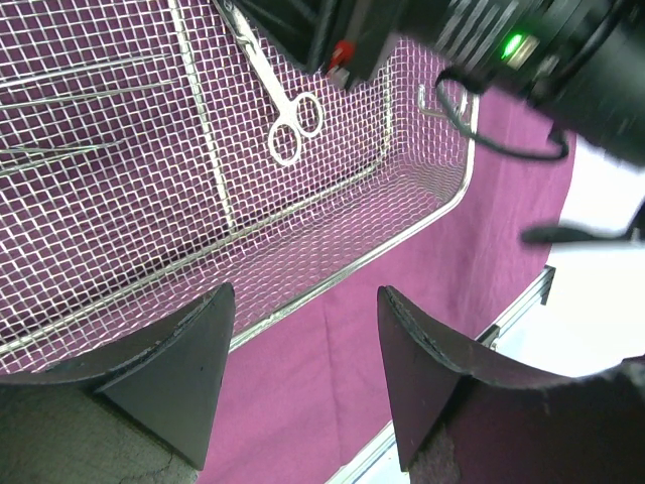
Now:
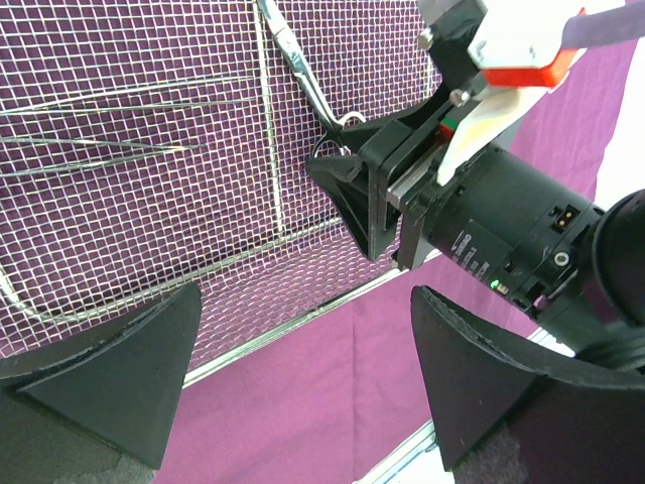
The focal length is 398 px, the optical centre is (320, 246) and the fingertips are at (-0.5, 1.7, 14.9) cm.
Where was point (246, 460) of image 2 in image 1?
[221, 466]
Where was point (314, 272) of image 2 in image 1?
[272, 269]
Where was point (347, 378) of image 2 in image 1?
[323, 369]
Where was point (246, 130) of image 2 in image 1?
[172, 118]
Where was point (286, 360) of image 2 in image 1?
[254, 360]
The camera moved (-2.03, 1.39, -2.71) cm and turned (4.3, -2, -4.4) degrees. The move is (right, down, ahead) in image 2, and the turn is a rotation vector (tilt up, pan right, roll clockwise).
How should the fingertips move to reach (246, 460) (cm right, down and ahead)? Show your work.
Same point in image 1: (221, 466)
Lens distortion: small
Without the rotation = (221, 466) rotated by (-4.3, 2, 4.4) degrees = (213, 496)
Shift in y = 496 - 460 = 36 px
Pixels from centre = 496 - 246 = 250 px
Depth = (focal length * move down - pixels from centre * move ahead) / shift = (398 * 1.39 - 250 * (-2.71)) / 36 = (553.22 - (-677.5)) / 36 = 1230.72 / 36 = 34.2 cm
Right of the camera: about -6.4 cm
Down from the camera: about 18.6 cm
From the fingertips = (right, down, depth) - fingertips = (-6.4, 18.6, 34.2) - (-0.5, 1.7, 14.9) = (-5.9, 16.9, 19.3) cm
Would closing now pinch that exact spot? no
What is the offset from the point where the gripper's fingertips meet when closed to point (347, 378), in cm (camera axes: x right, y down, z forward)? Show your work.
Same point in image 1: (323, 369)
Lens distortion: small
Without the rotation = (323, 369) rotated by (-4.3, 2, 4.4) degrees = (326, 403)
Shift in y = 403 - 378 = 25 px
Pixels from centre = 403 - 246 = 157 px
Depth = (focal length * move down - pixels from centre * move ahead) / shift = (398 * 1.39 - 157 * (-2.71)) / 25 = (553.22 - (-425.47)) / 25 = 978.69 / 25 = 39.1 cm
Right of the camera = (x - centre x) * depth / focal length = (347 - 320) * 39.1 / 398 = 2.7 cm
Down from the camera = (y - centre y) * depth / focal length = (378 - 246) * 39.1 / 398 = 13.0 cm
From the fingertips = (right, down, depth) - fingertips = (2.7, 13.0, 39.1) - (-0.5, 1.7, 14.9) = (3.2, 11.3, 24.2) cm
Would closing now pinch that exact spot? no
